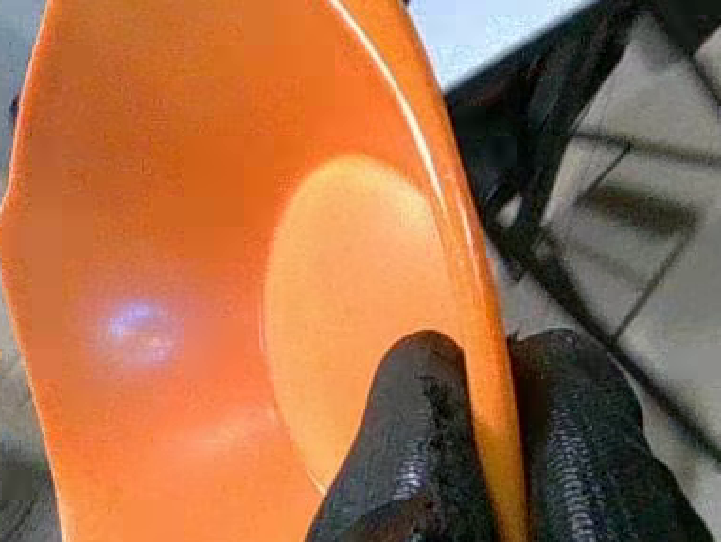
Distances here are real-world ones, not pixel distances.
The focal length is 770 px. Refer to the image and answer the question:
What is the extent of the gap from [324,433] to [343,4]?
0.351 ft

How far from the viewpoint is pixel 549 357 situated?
0.260ft

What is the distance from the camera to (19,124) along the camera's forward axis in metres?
0.18

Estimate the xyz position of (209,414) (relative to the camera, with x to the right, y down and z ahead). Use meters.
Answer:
(-0.037, 0.035, 0.193)

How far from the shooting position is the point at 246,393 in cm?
19.0

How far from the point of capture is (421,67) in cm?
7.9

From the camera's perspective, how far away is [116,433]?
0.648 feet

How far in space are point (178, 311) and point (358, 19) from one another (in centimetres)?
12.3

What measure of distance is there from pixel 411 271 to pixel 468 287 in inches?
2.44

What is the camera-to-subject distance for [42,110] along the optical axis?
0.17m

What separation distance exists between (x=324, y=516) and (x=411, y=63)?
1.77 inches

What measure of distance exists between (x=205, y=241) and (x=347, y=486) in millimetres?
123

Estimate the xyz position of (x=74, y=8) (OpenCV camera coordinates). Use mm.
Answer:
(-54, -49, 151)

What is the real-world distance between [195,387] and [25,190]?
0.199 feet

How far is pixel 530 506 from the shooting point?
0.07 m

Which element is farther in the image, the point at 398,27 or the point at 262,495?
the point at 262,495

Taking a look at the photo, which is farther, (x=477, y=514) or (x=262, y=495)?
(x=262, y=495)

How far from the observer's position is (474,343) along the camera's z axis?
70 mm

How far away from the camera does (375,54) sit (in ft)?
0.27

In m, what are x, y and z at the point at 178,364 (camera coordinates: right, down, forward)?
(-0.044, 0.023, 0.195)
